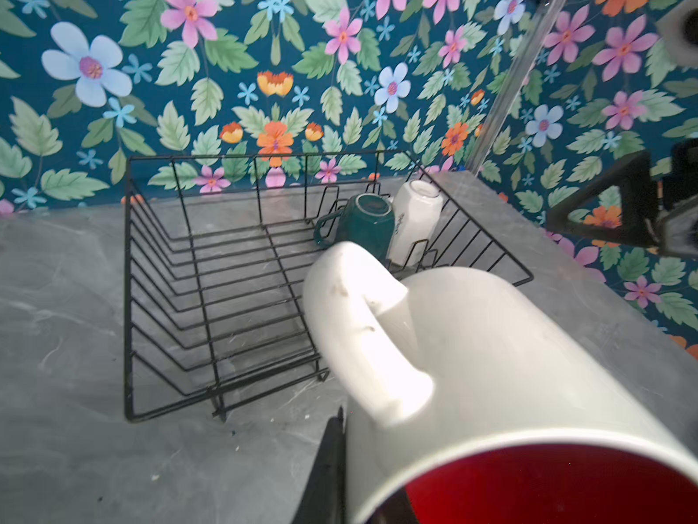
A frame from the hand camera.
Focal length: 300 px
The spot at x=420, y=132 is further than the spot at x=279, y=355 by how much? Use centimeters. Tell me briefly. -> Depth difference is 36.3 centimeters.
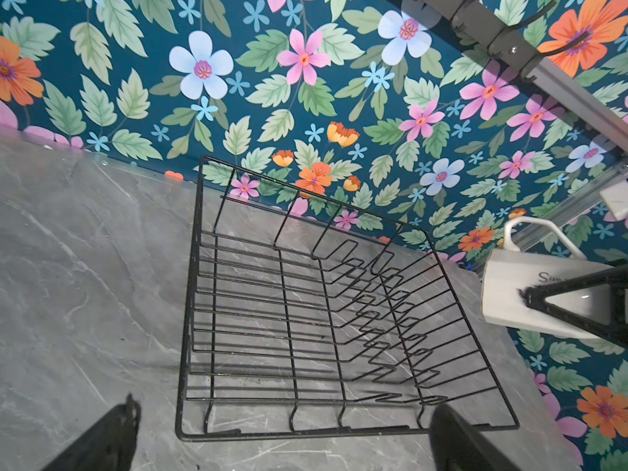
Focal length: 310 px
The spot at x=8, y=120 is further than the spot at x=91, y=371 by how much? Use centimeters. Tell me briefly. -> Depth difference is 12.8 centimeters.
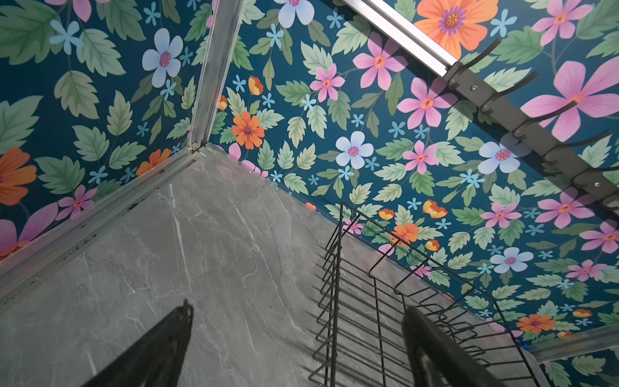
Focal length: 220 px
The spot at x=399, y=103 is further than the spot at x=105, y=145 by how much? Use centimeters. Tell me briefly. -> Depth difference is 10.0 centimeters.
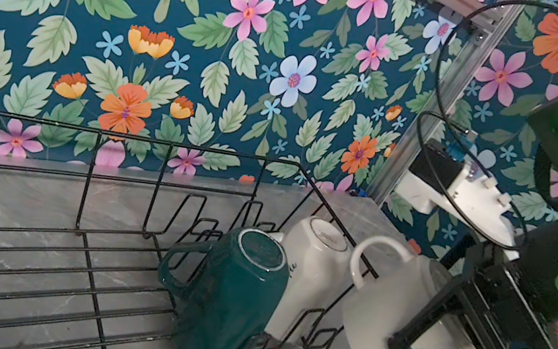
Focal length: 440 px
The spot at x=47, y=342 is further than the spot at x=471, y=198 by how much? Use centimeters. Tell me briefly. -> Depth difference is 5.2 centimeters.
